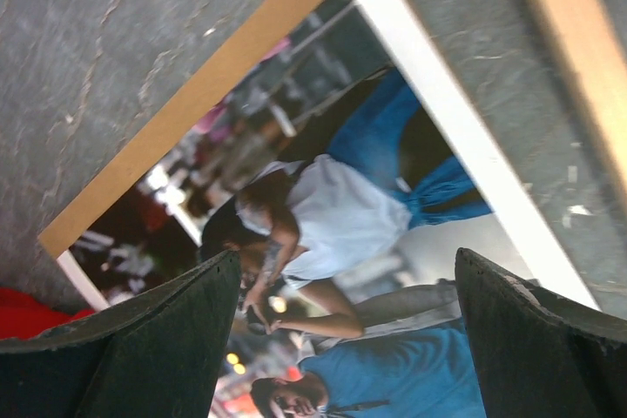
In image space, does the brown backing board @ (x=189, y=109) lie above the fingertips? yes
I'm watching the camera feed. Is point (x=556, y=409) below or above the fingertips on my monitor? below
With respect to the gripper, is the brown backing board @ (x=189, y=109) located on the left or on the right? left
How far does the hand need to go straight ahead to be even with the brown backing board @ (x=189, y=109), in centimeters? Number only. 9.5
